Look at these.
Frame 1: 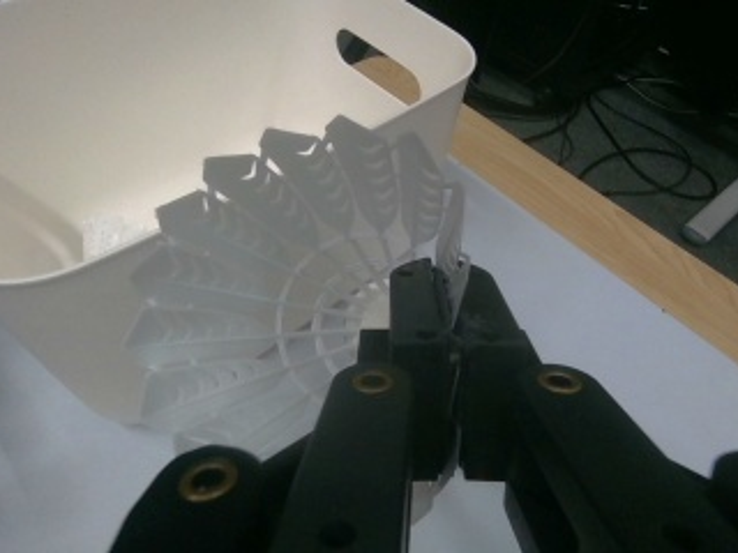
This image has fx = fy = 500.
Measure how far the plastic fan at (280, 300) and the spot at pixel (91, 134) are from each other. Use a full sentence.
Between the plastic fan at (280, 300) and the spot at pixel (91, 134), the distance is 23.8 cm.
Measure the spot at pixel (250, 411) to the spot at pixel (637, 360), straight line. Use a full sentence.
Going straight from the spot at pixel (250, 411) to the spot at pixel (637, 360) covers 27.7 cm.
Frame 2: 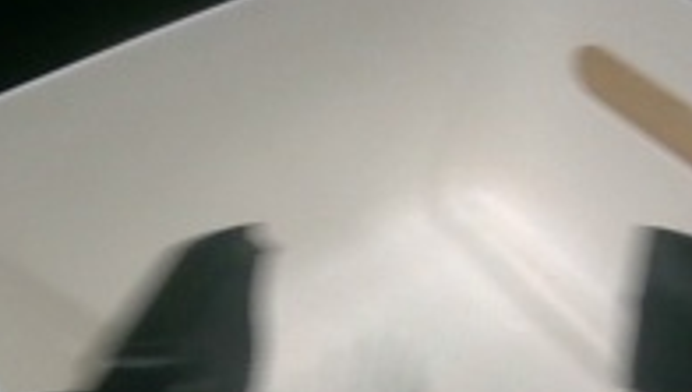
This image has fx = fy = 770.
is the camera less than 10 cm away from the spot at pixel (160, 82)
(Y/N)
N
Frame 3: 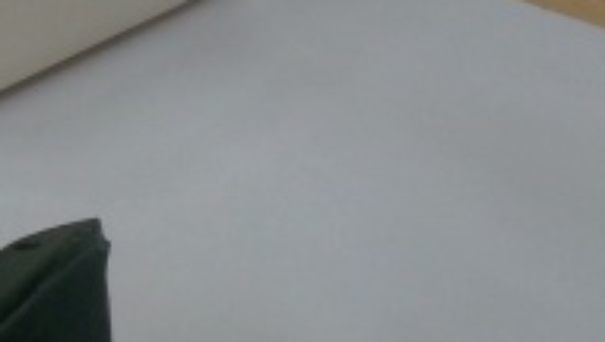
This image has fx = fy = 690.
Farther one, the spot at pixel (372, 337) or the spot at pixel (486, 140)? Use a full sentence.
Depth comparison of the spot at pixel (372, 337) and the spot at pixel (486, 140): the farther is the spot at pixel (486, 140).
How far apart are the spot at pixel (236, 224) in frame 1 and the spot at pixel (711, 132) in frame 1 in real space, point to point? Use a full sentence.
The vector from the spot at pixel (236, 224) in frame 1 to the spot at pixel (711, 132) in frame 1 has a length of 192.7 cm.
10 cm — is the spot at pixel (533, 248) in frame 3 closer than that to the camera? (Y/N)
N
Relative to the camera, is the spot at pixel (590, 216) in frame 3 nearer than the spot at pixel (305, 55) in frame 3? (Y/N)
Y
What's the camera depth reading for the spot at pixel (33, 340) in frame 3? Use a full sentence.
The camera is separated from the spot at pixel (33, 340) in frame 3 by 7.3 cm.
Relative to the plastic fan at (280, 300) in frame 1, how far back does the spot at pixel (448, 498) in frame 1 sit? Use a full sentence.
The front-to-back separation from the plastic fan at (280, 300) in frame 1 back to the spot at pixel (448, 498) in frame 1 is 10.3 cm.
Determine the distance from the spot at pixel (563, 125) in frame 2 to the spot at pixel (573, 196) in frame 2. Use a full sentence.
The actual distance between the spot at pixel (563, 125) in frame 2 and the spot at pixel (573, 196) in frame 2 is close to 3.2 cm.
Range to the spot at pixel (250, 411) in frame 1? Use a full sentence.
The spot at pixel (250, 411) in frame 1 appears at a camera distance of 15.5 cm.
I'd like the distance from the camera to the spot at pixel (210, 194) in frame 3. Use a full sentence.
From where the picture was taken, the spot at pixel (210, 194) in frame 3 is about 28.0 cm away.
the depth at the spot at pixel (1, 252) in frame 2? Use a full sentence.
The camera is separated from the spot at pixel (1, 252) in frame 2 by 26.3 cm.
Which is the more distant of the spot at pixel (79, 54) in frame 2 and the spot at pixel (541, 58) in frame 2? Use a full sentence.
Of the spot at pixel (79, 54) in frame 2 and the spot at pixel (541, 58) in frame 2, the more remote from the camera is the spot at pixel (79, 54) in frame 2.
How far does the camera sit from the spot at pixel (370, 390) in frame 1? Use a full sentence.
The distance between the lens and the spot at pixel (370, 390) in frame 1 is 7.2 cm.
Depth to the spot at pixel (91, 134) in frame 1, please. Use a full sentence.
The spot at pixel (91, 134) in frame 1 has a depth from the camera of 32.4 cm.
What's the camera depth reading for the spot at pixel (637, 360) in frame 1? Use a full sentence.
Measured from the camera, the spot at pixel (637, 360) in frame 1 is 32.8 cm away.
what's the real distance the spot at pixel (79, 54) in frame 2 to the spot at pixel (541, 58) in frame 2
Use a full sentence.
The estimated distance from the spot at pixel (541, 58) in frame 2 to the spot at pixel (79, 54) in frame 2 is 103.9 cm.
